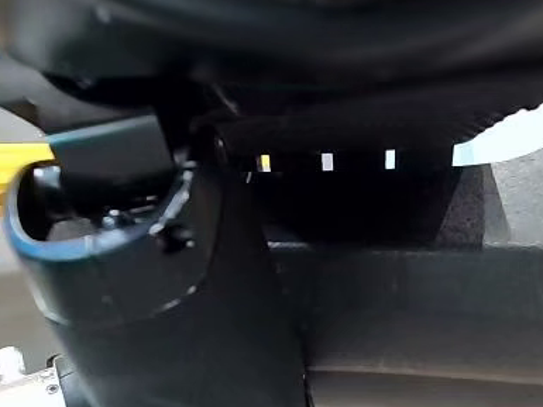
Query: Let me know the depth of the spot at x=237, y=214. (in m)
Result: 0.074
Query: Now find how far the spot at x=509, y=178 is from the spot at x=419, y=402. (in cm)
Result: 5.7
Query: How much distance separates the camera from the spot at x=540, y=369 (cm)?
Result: 7.7
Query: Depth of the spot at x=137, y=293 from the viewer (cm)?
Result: 6.8
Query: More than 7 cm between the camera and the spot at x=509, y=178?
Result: Yes
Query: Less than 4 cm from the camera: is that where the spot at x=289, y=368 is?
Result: No
